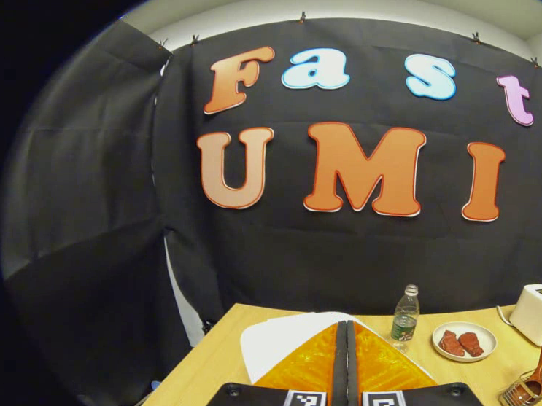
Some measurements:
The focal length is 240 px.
The distance from the camera to the surface at column 407, row 79 is 57.5 cm.
The 3D distance between the surface at column 296, row 149 and the surface at column 316, row 259 comes to 40.5 cm.
The z-distance from the camera to the surface at column 465, row 316 is 48.5 cm.
Judging by eye, the surface at column 194, row 291 is 97.5 cm from the camera.
The surface at column 296, row 149 appears at a camera distance of 71.0 cm.
